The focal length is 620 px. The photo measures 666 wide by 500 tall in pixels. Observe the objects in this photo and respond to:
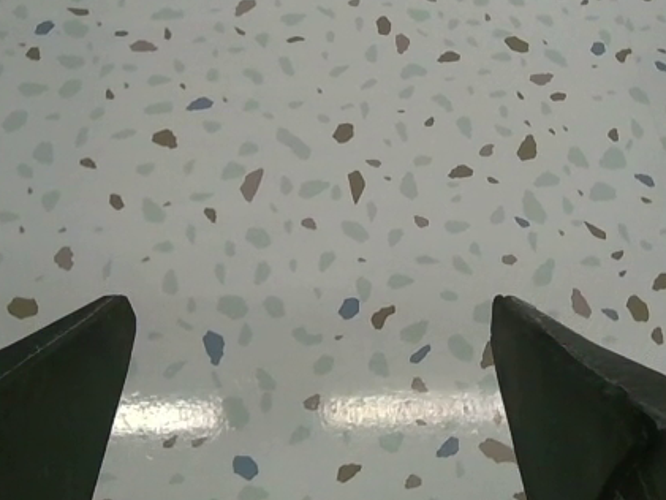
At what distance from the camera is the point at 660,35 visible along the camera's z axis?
20.33 inches

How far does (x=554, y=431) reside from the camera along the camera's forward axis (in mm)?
108

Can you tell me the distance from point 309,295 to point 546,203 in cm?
18.6

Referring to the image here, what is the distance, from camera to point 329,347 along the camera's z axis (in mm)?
395

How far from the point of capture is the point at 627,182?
1.497 ft

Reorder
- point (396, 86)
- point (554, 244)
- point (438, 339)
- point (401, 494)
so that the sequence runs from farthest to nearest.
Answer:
point (396, 86), point (554, 244), point (438, 339), point (401, 494)

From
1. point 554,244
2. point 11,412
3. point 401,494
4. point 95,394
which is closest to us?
point 11,412

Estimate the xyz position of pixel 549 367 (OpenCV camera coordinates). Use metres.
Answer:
(0.038, 0.021, 0.110)

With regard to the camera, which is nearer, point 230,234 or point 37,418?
point 37,418

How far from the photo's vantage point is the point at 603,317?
41.4 cm

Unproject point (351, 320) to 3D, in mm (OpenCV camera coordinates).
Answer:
(12, 45, 403)

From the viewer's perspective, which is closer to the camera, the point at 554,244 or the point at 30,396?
the point at 30,396

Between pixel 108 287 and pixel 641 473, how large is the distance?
0.372 m

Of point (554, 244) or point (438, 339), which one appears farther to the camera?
point (554, 244)

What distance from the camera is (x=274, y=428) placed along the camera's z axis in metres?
0.375

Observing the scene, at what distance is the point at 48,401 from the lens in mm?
107

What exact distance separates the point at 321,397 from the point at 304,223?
0.384ft

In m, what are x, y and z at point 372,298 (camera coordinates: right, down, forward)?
(0.026, 0.031, 0.409)

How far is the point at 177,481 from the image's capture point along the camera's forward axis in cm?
36.1

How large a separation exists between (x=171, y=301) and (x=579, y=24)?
16.00 inches

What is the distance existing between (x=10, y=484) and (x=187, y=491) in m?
0.284

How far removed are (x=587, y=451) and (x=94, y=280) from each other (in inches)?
14.29

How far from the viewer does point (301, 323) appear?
0.400 m
